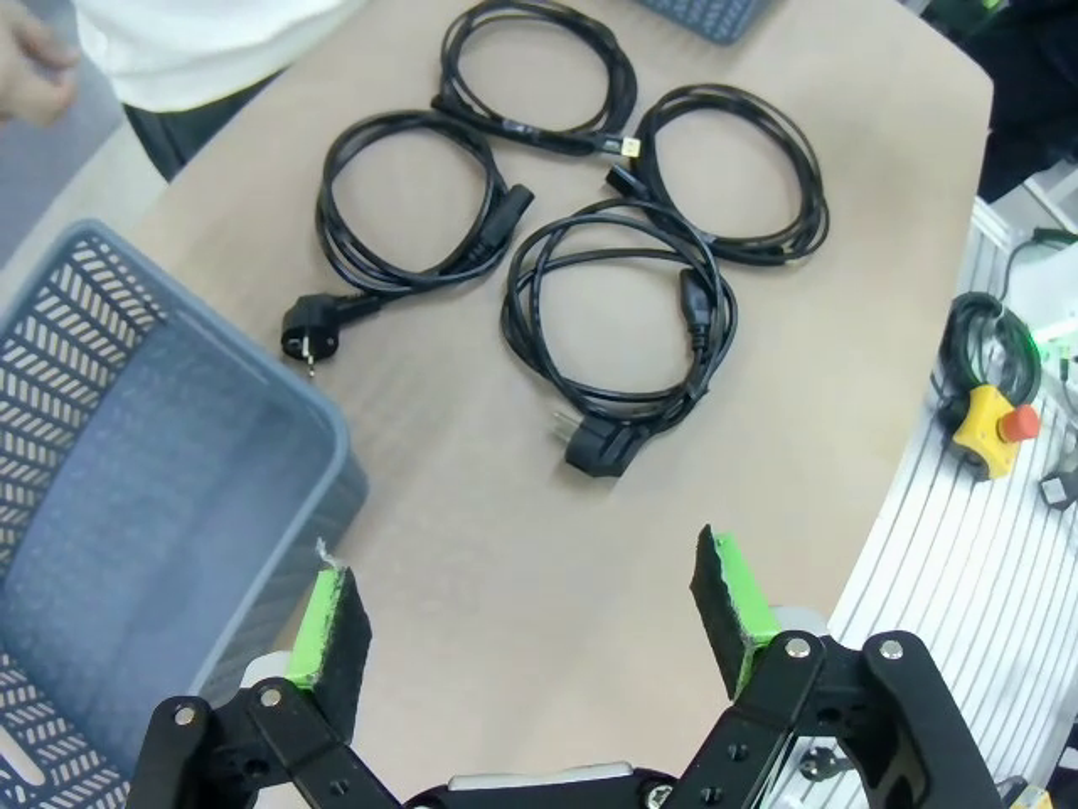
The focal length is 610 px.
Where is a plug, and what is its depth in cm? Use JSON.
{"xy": [603, 447], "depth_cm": 36.0}
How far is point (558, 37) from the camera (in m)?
0.476
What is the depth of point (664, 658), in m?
0.364
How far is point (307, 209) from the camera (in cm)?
41.0
